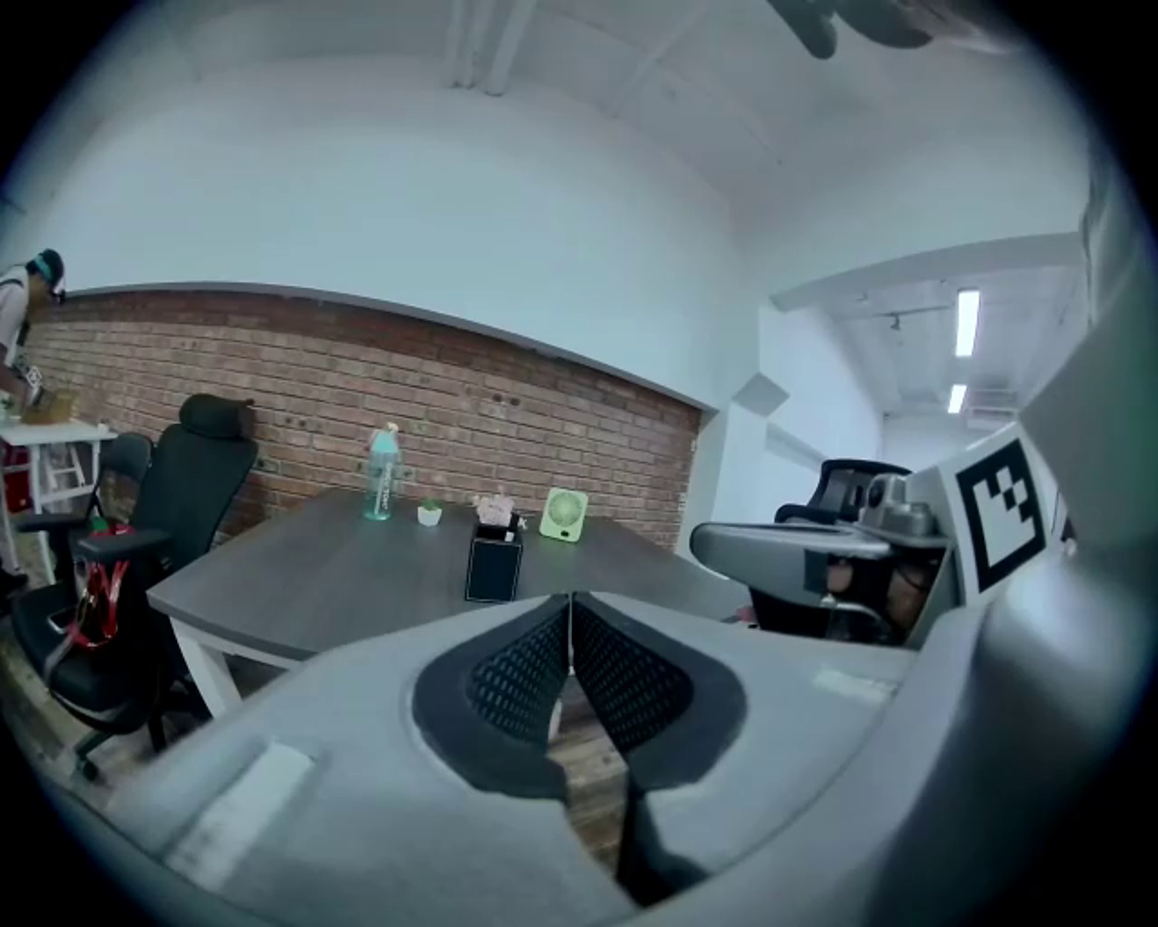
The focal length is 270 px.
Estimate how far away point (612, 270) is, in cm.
108.5
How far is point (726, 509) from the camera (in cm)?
142.3
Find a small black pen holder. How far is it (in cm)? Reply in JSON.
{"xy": [493, 567], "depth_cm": 44.8}
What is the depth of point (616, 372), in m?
1.18
